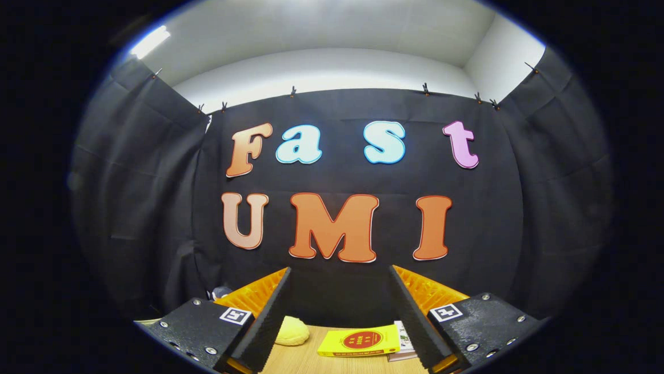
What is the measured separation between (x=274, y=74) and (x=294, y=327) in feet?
6.371

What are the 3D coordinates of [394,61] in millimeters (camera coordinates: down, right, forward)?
(-1257, 518, 1204)

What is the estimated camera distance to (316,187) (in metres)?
0.838

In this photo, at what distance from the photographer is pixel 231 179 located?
978mm

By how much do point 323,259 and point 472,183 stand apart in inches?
31.95

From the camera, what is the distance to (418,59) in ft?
3.922

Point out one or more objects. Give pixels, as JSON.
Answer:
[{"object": "wooden table", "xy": [313, 373]}, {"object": "yellow book", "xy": [360, 342]}]

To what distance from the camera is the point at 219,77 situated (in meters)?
1.480

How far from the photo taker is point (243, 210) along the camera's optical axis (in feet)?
2.920

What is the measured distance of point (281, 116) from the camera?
105.3 centimetres

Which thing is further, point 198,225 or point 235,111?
point 235,111

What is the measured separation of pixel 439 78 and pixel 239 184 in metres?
1.717

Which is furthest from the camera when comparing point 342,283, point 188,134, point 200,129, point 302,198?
point 200,129

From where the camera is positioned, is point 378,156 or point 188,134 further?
point 188,134

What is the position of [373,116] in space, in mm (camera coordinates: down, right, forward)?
(-439, 220, 938)

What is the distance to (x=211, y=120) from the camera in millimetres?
1245

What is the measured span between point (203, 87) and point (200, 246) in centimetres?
195.6

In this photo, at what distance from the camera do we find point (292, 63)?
133.4 centimetres
